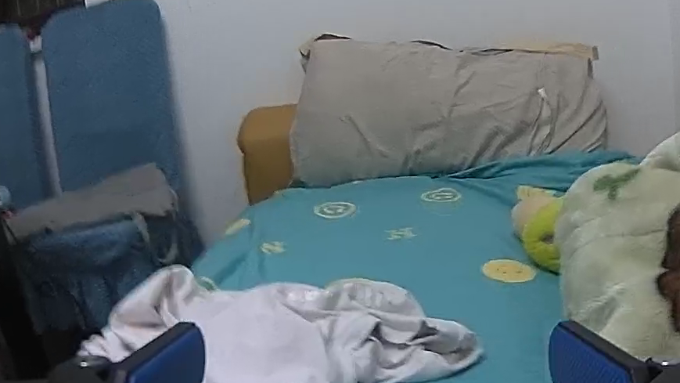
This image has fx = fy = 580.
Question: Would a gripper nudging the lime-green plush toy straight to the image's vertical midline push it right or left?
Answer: Left

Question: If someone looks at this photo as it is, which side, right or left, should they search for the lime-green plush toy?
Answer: Right

